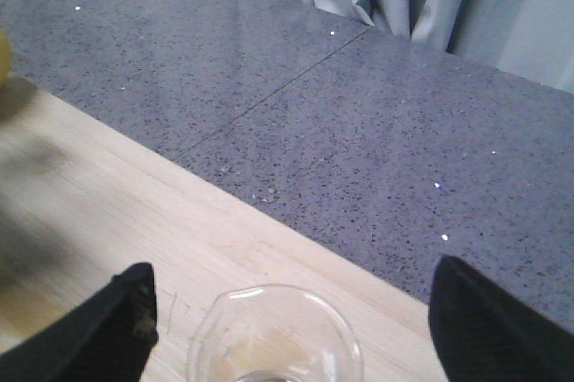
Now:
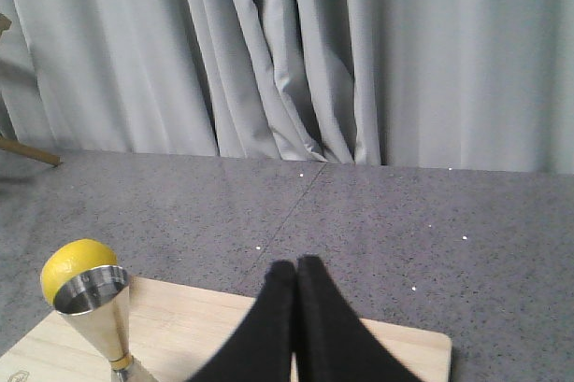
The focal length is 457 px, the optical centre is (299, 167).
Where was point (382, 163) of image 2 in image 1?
[448, 50]
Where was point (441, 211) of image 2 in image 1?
[516, 137]
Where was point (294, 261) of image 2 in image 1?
[280, 141]
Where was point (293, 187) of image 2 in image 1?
[315, 44]
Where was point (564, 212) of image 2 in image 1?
out of view
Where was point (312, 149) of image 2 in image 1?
[358, 2]
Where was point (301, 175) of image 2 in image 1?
[332, 32]
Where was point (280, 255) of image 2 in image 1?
[263, 127]
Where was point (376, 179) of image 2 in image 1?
[433, 68]
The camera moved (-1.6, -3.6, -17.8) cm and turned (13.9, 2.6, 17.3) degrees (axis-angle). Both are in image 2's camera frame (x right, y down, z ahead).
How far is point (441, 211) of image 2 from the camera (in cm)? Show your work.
Match in image 1: (516, 137)
Lens distortion: small
Corrected for the turn = (516, 137) rotated by (-13.9, -2.6, -17.3) degrees = (489, 187)
Shift in x = 489 − 441 = 48 px
Pixels from centre = 489 − 299 = 190 px
Depth = (focal length × move right − pixels from centre × move ahead) / shift = (457 × (-1.6) − 190 × (-17.8)) / 48 = (-731.2 − (-3382)) / 48 = 2650.8 / 48 = 55.2 cm
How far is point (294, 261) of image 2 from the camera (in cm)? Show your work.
Match in image 1: (280, 141)
Lens distortion: small
Corrected for the turn = (280, 141) rotated by (-13.9, -2.6, -17.3) degrees = (269, 262)
Shift in x = 269 − 294 = -25 px
Pixels from centre = 269 − 299 = -30 px
Depth = (focal length × move right − pixels from centre × move ahead) / shift = (457 × (-1.6) − (-30) × (-17.8)) / (-25) = (-731.2 − 534) / (-25) = -1265.2 / (-25) = 50.6 cm
